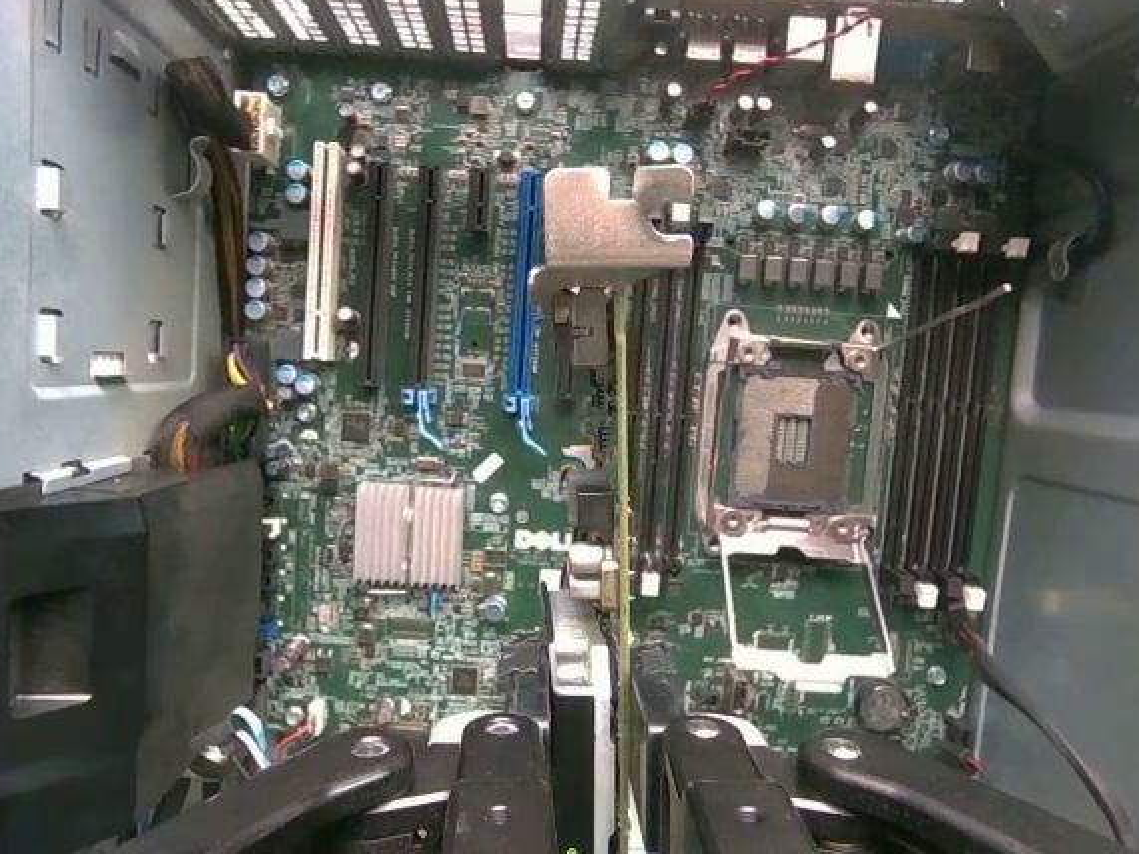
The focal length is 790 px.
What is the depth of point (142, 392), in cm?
25.9
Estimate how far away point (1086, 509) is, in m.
0.284
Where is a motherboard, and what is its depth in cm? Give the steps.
Pixel: (810, 451)
Opposite edges: (274, 379), (1001, 402)
Apparent size = sqrt((1001 - 274)**2 + (402 - 379)**2) = 727 px
True size ~ 30.4 cm
Depth = focal length * true size / apparent size = 790 * 30.4 / 727 = 33.0 cm
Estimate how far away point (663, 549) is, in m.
0.330
